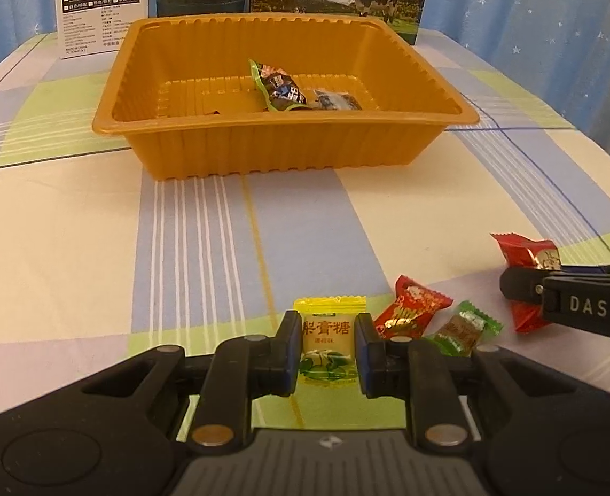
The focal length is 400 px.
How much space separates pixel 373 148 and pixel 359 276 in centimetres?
10.9

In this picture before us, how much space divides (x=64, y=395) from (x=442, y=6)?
0.891m

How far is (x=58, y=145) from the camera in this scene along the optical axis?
296 mm

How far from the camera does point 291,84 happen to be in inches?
13.01

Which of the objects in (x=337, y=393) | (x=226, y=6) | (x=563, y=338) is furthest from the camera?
(x=226, y=6)

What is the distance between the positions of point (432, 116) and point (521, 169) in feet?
0.493

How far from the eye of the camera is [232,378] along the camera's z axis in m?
0.082

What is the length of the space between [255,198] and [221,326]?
0.343 ft

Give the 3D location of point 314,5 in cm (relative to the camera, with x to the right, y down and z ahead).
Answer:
(0.9, -34.5, 49.4)

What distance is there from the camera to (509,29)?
2.336ft

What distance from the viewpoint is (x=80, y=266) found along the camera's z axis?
8.53 inches

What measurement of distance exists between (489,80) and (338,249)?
43.4cm

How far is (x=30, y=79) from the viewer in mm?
385

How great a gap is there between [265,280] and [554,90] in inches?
37.91

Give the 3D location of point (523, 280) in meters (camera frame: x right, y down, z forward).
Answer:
(0.123, 0.020, 0.202)

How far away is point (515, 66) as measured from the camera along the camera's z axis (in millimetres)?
770

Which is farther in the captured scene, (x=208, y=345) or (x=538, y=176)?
(x=538, y=176)

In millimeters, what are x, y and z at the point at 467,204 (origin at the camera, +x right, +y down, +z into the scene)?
(128, -33, 297)

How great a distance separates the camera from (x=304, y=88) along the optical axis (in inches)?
15.23

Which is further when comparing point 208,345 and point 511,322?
point 511,322

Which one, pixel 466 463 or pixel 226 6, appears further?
pixel 226 6

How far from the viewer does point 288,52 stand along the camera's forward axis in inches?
15.23

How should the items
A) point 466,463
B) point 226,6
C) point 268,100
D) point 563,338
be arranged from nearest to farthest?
point 466,463 → point 563,338 → point 268,100 → point 226,6
